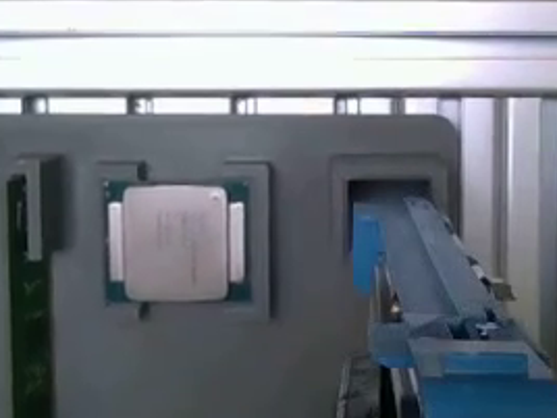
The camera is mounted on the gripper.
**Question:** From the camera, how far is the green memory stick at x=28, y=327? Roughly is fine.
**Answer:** 31 cm

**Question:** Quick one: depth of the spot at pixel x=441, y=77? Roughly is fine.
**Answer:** 31 cm

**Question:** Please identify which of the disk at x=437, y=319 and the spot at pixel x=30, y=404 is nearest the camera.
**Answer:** The disk at x=437, y=319

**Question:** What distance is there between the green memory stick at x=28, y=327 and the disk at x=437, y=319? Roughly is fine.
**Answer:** 20 cm

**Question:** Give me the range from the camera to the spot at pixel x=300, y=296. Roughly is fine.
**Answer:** 31 cm

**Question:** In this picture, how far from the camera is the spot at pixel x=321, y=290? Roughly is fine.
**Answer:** 31 cm

